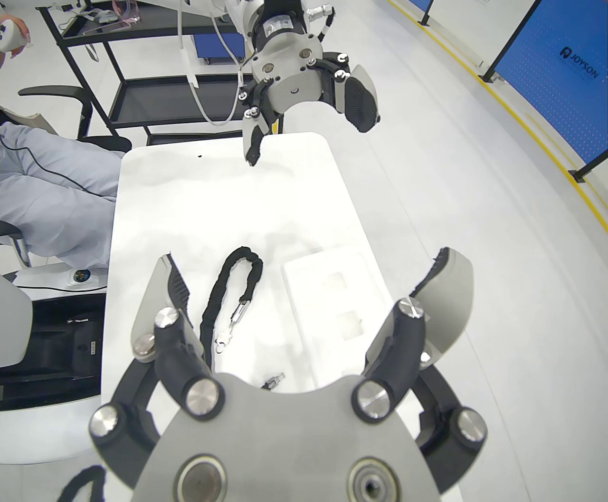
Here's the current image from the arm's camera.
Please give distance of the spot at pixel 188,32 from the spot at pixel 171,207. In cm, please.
65.4 centimeters.
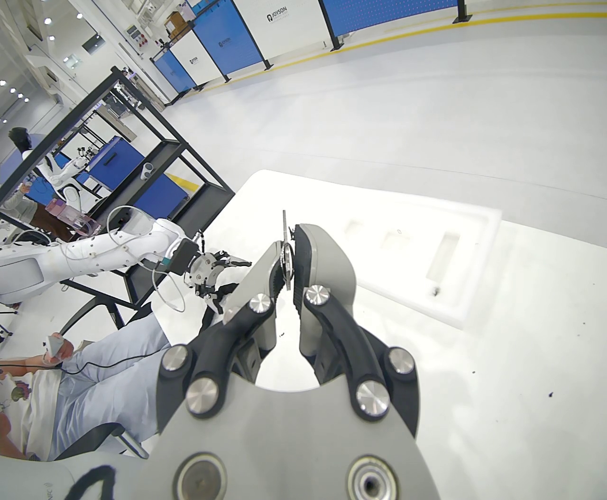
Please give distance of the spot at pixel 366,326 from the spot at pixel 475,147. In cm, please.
125.9 centimeters.
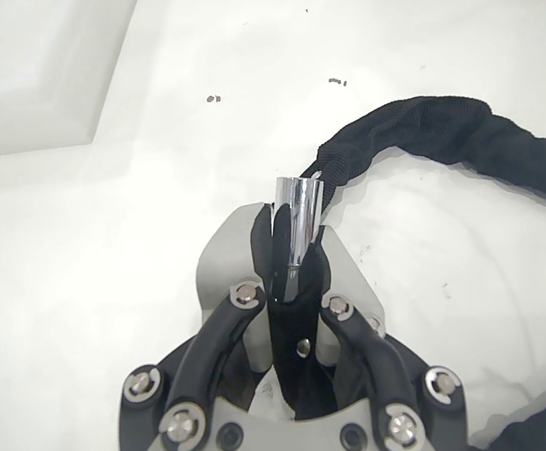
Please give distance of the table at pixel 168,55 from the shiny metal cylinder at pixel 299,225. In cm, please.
18.2 centimeters.
